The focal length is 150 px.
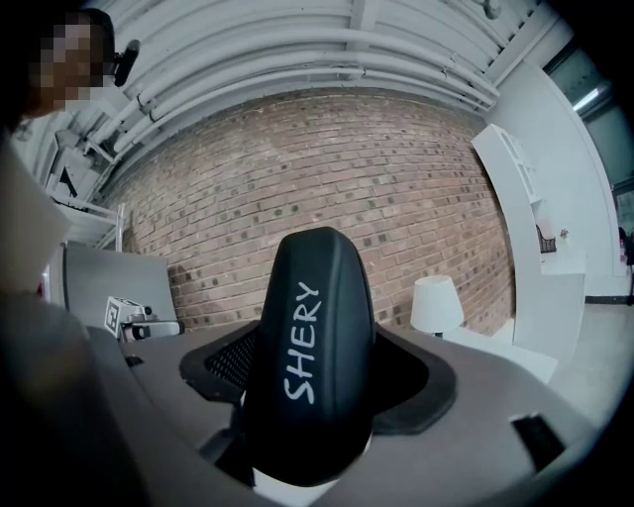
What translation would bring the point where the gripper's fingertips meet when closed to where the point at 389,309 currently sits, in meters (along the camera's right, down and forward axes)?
(0.353, 0.228, 0.548)

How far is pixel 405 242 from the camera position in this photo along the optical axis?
0.694m

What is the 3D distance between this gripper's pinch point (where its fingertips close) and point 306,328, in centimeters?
3.4

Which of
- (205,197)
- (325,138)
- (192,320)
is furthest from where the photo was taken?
(325,138)

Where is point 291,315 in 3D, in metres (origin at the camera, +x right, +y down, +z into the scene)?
(-0.015, 0.036, 0.080)

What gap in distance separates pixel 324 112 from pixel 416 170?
70.2 centimetres

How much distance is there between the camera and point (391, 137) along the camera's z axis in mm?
771

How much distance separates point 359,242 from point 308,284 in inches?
24.82

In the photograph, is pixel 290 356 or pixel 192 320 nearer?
pixel 290 356

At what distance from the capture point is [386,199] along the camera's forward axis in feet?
2.348

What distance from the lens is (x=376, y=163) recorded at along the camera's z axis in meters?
0.739

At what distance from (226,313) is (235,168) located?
76.2cm

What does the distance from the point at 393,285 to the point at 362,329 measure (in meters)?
0.688

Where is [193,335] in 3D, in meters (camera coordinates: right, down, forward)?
(-0.070, 0.048, 0.064)

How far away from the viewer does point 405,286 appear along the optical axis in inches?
26.36

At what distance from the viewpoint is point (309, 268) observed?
9.5 centimetres

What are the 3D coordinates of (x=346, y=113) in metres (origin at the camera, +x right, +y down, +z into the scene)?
(0.188, -0.923, 0.781)

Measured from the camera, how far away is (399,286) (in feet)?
2.194

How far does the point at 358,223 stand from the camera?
69.5cm

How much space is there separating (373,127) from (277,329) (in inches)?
45.92

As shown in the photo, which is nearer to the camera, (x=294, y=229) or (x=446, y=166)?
(x=294, y=229)

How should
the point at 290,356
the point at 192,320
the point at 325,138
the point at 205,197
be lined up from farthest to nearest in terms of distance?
the point at 325,138 > the point at 205,197 > the point at 192,320 > the point at 290,356

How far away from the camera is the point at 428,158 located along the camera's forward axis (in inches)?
30.20

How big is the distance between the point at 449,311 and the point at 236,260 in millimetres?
906

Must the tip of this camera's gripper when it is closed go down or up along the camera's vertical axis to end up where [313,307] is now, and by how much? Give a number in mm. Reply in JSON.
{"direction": "up", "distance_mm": 22}

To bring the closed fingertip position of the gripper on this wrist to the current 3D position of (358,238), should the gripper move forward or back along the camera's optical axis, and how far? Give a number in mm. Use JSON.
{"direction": "forward", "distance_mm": 580}

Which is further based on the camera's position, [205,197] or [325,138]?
[325,138]
